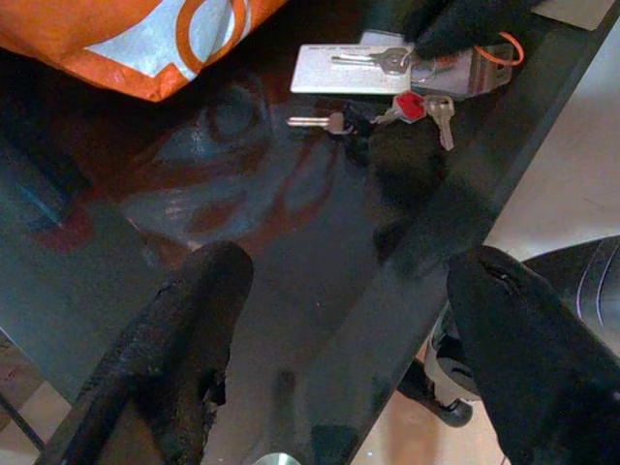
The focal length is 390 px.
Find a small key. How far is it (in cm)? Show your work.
Position in the image: (440, 106)
Endpoints: (436, 95), (453, 147)
Apparent span = sqrt((453 - 436)^2 + (147 - 95)^2) = 55 px
Actual span ≈ 3.5 cm
Depth = focal length * actual span / apparent span = 390 * 3.5 / 55 = 24.8 cm
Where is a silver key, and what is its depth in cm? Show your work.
Position in the image: (394, 60)
Endpoints: (331, 61), (411, 61)
Apparent span = 411 - 331 = 80 px
Actual span ≈ 5.3 cm
Depth = focal length * actual span / apparent span = 390 * 5.3 / 80 = 25.8 cm
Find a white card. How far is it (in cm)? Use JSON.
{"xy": [317, 75], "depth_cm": 26.3}
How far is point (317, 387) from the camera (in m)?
0.191
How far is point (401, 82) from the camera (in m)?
0.252
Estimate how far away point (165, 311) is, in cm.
6.8
